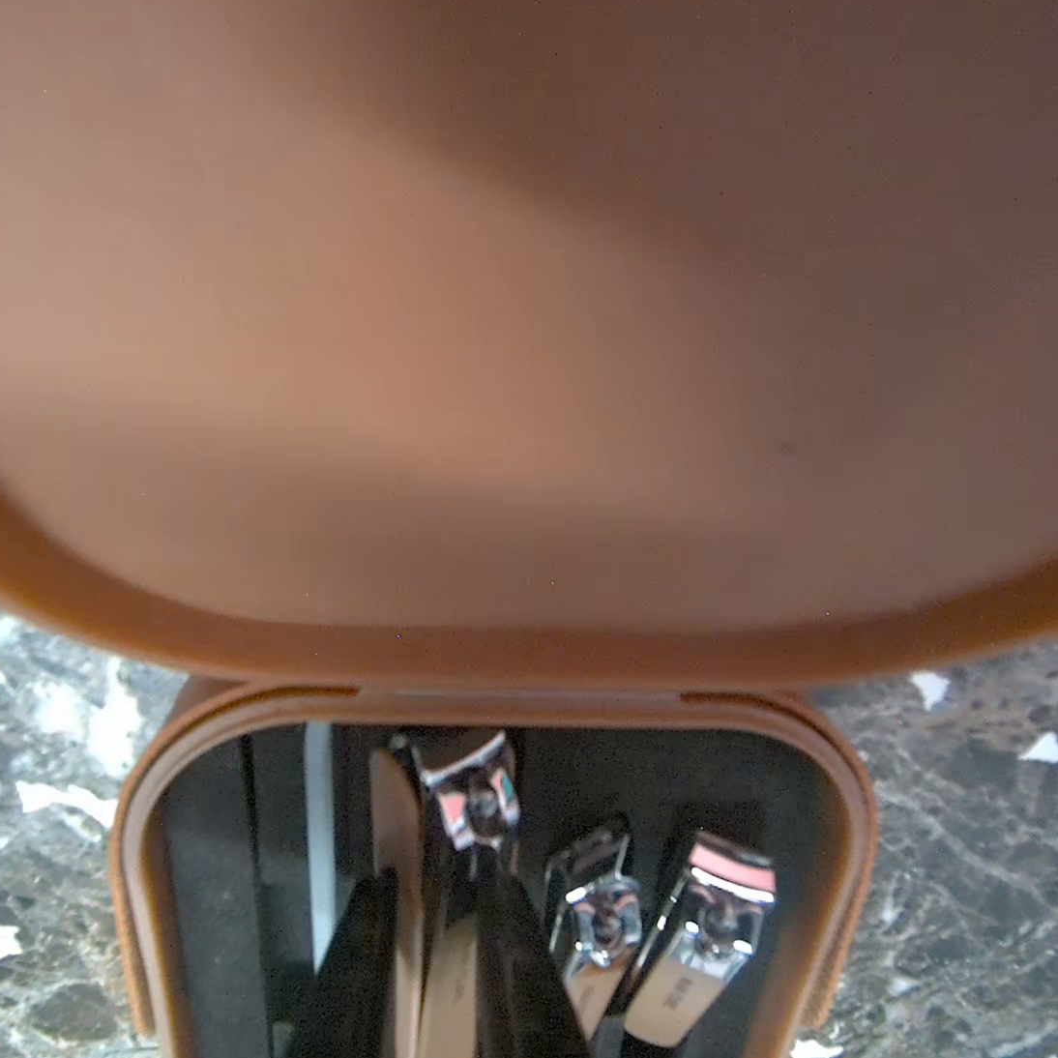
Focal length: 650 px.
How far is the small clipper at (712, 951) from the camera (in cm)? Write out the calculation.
True size ≈ 1.5 cm
Opposite edges: (653, 927), (744, 964)
Apparent size = √((744 − 653)² + (964 − 927)²) = 98 px
Distance = focal length × true size ÷ apparent size = 650 × 1.5 ÷ 98 = 9.9 cm
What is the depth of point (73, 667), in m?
0.101
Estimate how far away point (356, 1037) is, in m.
0.065
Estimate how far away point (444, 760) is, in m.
0.089
